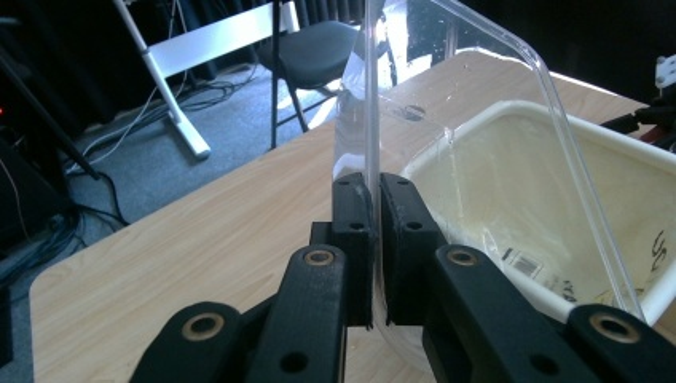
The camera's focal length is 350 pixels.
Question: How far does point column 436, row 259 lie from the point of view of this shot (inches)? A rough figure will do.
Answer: 3 inches.

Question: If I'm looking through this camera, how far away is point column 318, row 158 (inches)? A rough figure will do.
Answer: 20 inches.

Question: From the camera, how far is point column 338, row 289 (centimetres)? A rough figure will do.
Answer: 6 centimetres.

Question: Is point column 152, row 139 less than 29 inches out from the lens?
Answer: Nope.

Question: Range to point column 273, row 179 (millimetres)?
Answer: 487 millimetres.

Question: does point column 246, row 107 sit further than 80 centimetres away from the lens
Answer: Yep.

